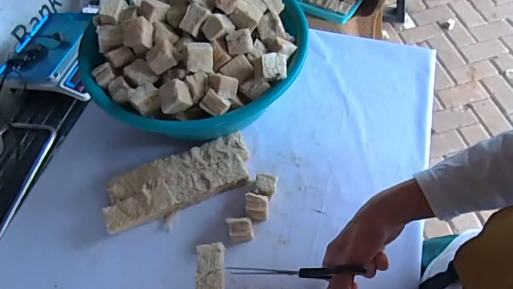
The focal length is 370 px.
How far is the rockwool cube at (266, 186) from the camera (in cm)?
56.4
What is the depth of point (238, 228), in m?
0.52
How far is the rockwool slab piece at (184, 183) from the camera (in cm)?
58.0
